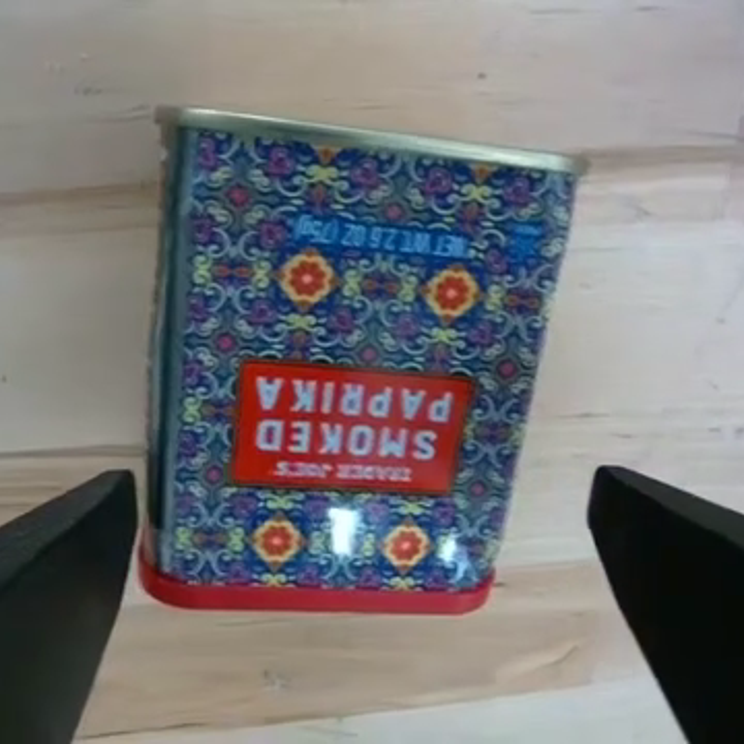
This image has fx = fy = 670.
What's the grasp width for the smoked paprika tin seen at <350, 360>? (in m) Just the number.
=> 0.066
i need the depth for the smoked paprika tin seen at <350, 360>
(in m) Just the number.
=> 0.111
